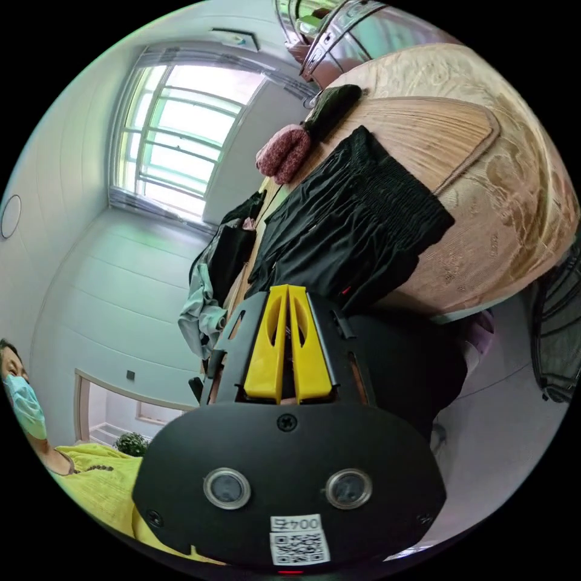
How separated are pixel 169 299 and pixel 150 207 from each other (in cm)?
227.7

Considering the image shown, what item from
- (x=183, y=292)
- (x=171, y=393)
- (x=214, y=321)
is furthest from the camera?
(x=183, y=292)

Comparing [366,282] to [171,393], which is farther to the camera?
[171,393]

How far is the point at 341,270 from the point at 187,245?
3989mm

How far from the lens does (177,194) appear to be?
2848mm

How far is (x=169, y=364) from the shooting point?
2207mm

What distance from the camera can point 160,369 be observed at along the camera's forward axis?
2.079 meters

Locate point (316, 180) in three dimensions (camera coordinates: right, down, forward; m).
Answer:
(0.095, -0.383, 0.494)

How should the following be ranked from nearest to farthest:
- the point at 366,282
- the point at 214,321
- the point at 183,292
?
the point at 366,282 < the point at 214,321 < the point at 183,292

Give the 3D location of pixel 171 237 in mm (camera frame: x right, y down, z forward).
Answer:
(-2636, -1267, 3152)

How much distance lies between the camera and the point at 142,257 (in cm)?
260.6

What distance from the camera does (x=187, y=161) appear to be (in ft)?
7.640

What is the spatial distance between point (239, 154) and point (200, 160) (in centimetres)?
85.5

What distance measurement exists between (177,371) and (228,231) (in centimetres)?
241.4

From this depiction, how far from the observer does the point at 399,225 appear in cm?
19.8

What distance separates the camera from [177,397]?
6.736ft

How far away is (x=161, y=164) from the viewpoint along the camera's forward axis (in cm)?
224.4

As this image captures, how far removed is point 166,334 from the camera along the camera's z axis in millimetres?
2378

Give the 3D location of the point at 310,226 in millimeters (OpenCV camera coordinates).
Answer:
(60, -190, 450)

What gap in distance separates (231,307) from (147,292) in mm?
2496

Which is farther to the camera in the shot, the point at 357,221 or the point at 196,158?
the point at 196,158

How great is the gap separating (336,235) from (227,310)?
1062mm

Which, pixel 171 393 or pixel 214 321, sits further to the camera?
pixel 171 393
